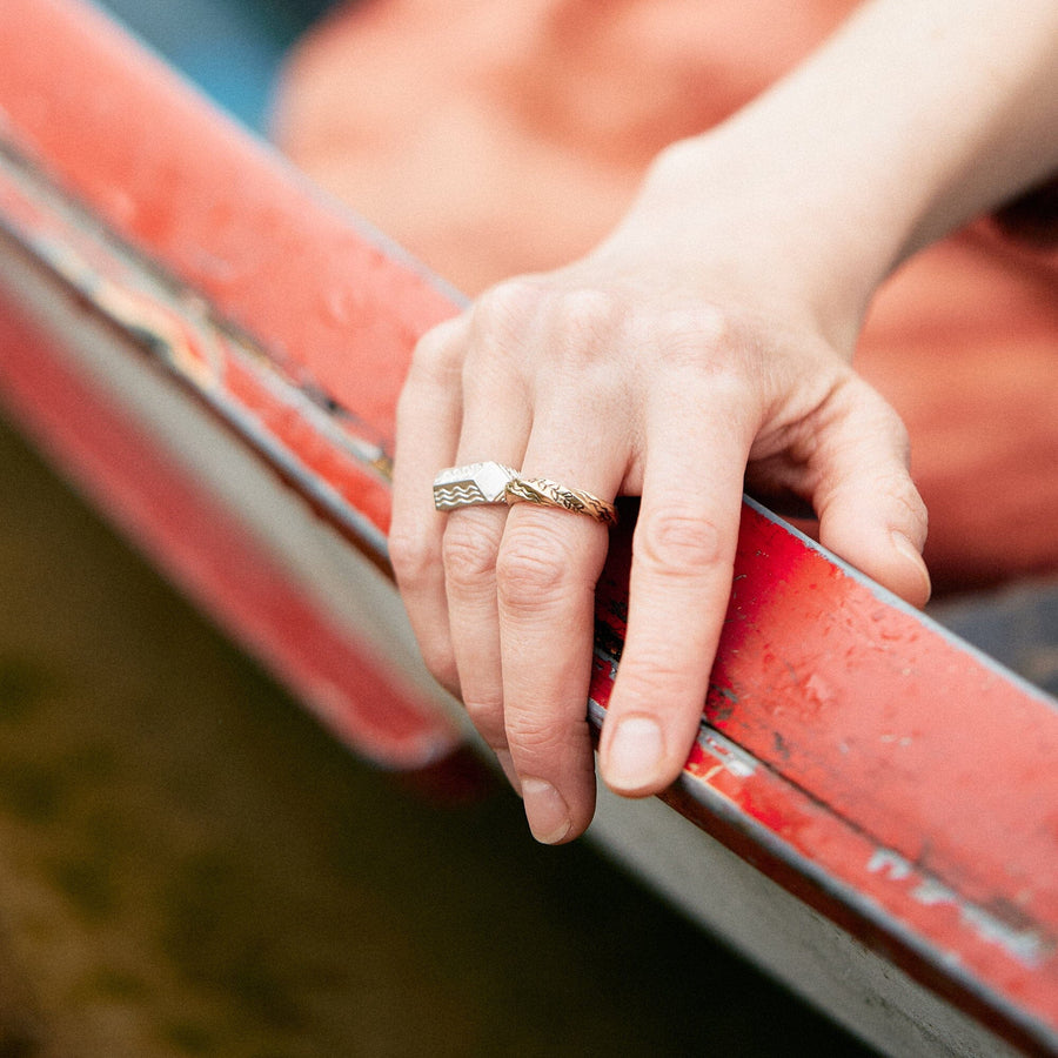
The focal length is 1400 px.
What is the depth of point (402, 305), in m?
0.303
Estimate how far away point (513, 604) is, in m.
0.242
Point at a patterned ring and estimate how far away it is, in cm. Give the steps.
Position in the image: (560, 497)
Edge pixels: (507, 483), (616, 514)
Apparent size = sqrt((616 - 507)^2 + (514 - 483)^2) = 113 px
Physical size: about 2.0 cm
Depth = focal length * physical size / apparent size = 1400 * 2.0 / 113 = 24.8 cm
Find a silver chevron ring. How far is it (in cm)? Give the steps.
Position in the image: (471, 484)
Edge pixels: (434, 493), (517, 475)
Apparent size = sqrt((517 - 434)^2 + (493 - 475)^2) = 85 px
Physical size: about 1.5 cm
Depth = focal length * physical size / apparent size = 1400 * 1.5 / 85 = 24.7 cm
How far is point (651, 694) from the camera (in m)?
0.232
